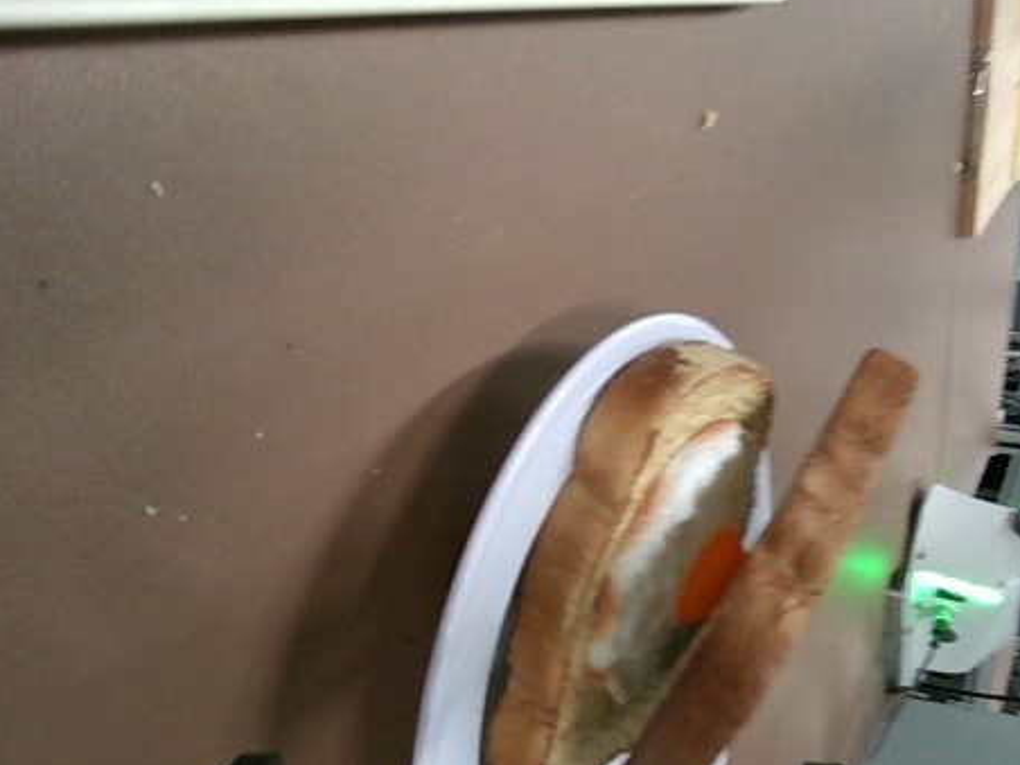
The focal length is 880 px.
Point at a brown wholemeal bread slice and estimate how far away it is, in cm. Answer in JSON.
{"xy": [757, 626], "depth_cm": 20.5}
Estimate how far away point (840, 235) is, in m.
0.512
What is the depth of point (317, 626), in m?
0.200
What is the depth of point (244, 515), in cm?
17.8
